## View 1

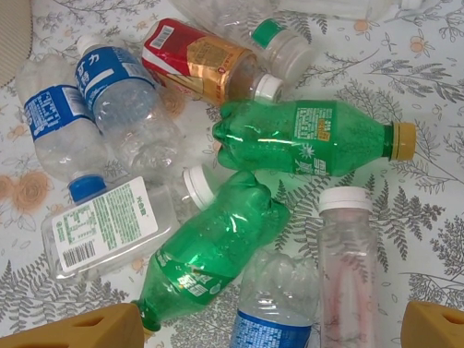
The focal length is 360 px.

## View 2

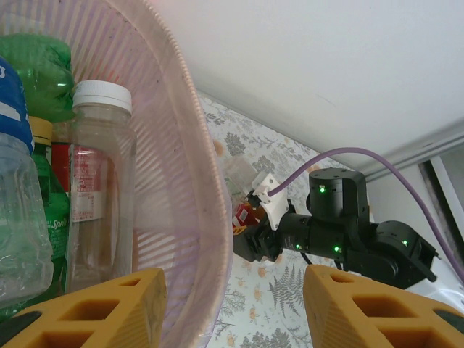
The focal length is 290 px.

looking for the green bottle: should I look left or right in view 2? left
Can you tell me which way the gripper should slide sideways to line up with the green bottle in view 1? right
